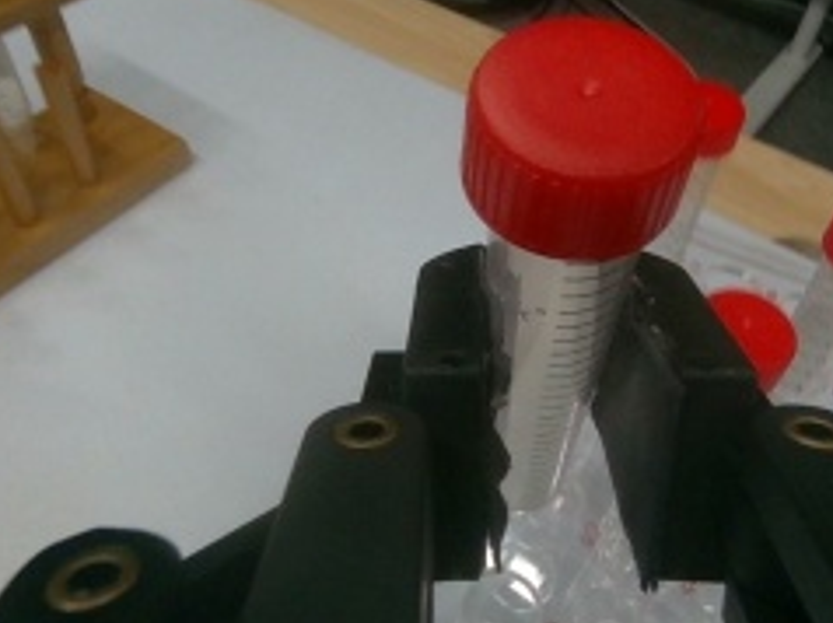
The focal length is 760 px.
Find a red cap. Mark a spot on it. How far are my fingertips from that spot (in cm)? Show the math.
Where the fingertips would meet: at (531, 316), depth ≈ 11.2 cm
Red cap: at (582, 106), depth ≈ 5.4 cm
Forward = object depth - fingertip depth = 5.4 - 11.2 = -5.8 cm
Right of the fingertips ≈ -0.1 cm
Down from the fingertips ≈ -1.8 cm
Total distance = sqrt(forward^2 + right^2 + down^2) = sqrt((-5.8)^2 + (-0.1)^2 + (-1.8)^2) = 6.1 cm
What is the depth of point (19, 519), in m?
0.239
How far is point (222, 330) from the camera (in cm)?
29.3
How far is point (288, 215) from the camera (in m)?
0.338
